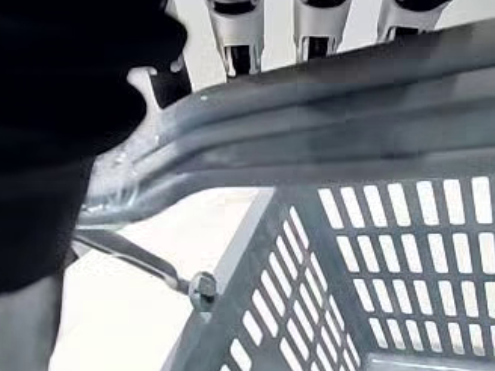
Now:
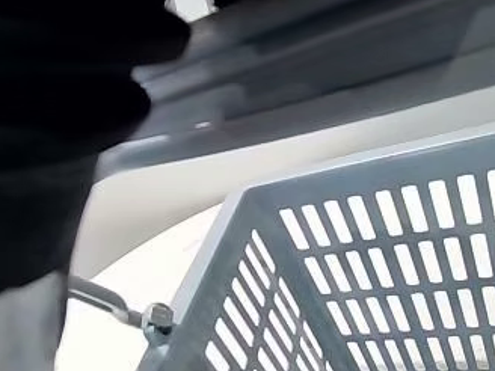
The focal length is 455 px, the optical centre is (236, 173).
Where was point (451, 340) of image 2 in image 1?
[472, 327]
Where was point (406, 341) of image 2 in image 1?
[427, 323]
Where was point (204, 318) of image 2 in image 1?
[243, 289]
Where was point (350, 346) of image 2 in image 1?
[372, 321]
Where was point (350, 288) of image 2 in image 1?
[379, 269]
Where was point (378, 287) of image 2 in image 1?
[406, 271]
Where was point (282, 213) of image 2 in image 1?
[321, 192]
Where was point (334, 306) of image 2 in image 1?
[360, 284]
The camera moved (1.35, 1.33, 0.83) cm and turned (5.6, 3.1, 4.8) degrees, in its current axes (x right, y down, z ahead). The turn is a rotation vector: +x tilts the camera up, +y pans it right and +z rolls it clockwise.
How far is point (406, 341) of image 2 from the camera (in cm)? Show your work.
Same point in image 1: (427, 323)
Lens distortion: small
Corrected for the turn = (427, 323) rotated by (-5.6, -3.1, -4.8) degrees = (419, 354)
Disparity in x = 419 - 406 = 13 px
Pixels from centre = 419 - 236 = 183 px
Depth = (focal length * move right - pixels from centre * move ahead) / disparity = (455 * 1.35 - 183 * 0.83) / 13 = (614.25 - 151.89) / 13 = 462.36 / 13 = 35.6 cm
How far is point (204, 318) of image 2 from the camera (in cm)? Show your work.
Same point in image 1: (243, 289)
Lens distortion: small
Corrected for the turn = (243, 289) rotated by (-5.6, -3.1, -4.8) degrees = (230, 338)
Disparity in x = 230 - 204 = 26 px
Pixels from centre = 230 - 236 = -6 px
Depth = (focal length * move right - pixels from centre * move ahead) / disparity = (455 * 1.35 - (-6) * 0.83) / 26 = (614.25 - (-4.98)) / 26 = 619.23 / 26 = 23.8 cm
